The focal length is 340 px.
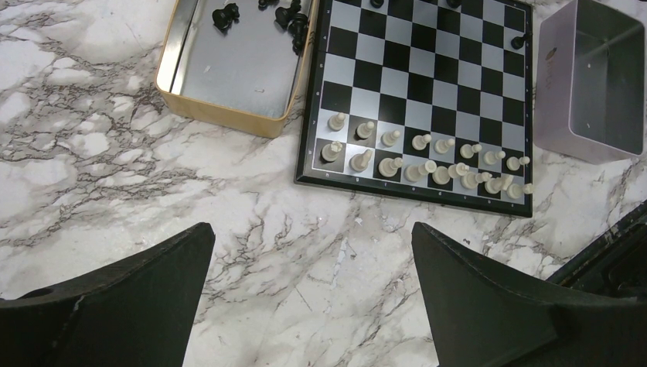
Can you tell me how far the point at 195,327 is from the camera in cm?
30.3

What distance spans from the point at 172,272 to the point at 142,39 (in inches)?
12.20

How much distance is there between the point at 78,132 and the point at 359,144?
10.45 inches

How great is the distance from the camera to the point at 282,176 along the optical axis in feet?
1.125

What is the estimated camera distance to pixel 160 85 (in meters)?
0.304

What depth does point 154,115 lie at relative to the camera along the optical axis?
0.324m

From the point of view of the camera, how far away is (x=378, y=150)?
35.3 centimetres

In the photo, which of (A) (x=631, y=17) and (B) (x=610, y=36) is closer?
(A) (x=631, y=17)

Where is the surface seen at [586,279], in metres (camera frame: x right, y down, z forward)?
(0.322, 0.118, 0.399)

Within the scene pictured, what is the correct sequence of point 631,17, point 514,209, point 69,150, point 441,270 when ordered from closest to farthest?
point 441,270 < point 69,150 < point 514,209 < point 631,17

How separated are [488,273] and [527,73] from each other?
0.428 meters

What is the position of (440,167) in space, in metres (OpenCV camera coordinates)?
(0.126, -0.017, 0.360)

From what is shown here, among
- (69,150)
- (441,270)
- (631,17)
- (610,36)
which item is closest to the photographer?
(441,270)

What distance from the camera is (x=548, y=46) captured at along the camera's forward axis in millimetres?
435

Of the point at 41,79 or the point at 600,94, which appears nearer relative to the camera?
the point at 41,79

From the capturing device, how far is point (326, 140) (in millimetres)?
342

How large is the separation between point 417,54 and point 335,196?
0.622ft

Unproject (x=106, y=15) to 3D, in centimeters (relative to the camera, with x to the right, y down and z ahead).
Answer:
(-21.2, -16.4, 32.8)

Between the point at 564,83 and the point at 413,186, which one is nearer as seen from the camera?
the point at 413,186

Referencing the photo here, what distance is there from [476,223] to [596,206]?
7.41 inches

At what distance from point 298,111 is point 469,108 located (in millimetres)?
200

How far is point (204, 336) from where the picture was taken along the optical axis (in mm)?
303

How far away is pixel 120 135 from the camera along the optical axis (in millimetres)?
314
